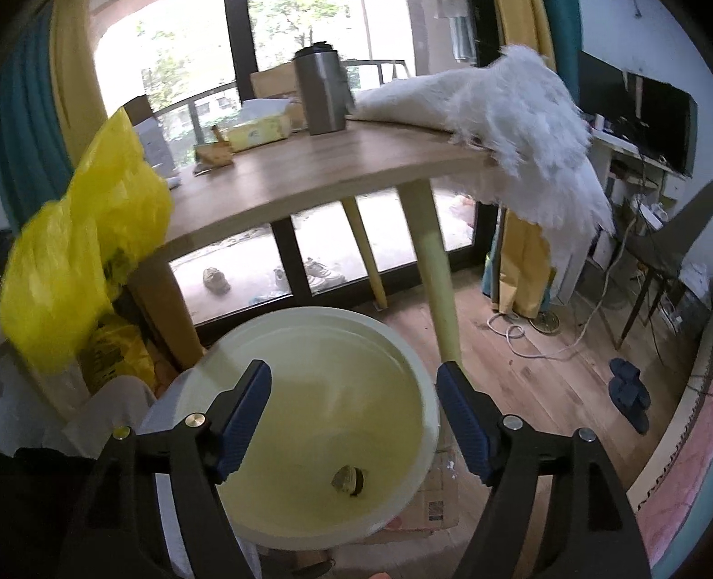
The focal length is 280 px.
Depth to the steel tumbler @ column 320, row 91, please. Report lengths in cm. Depth: 37.1 cm.
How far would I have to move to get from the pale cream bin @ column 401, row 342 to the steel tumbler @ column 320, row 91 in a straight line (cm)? Just about 40.6 cm.
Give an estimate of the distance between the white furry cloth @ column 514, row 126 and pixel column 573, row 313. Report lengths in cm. They're about 107.7 cm apart.
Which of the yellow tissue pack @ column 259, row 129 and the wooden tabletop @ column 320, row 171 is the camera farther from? The farther one is the yellow tissue pack.
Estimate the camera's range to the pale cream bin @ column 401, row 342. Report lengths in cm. About 24.0 cm from the camera.
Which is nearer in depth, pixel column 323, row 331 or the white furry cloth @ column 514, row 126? The white furry cloth @ column 514, row 126 is closer.
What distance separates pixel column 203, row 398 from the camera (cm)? 22.5 cm or so.
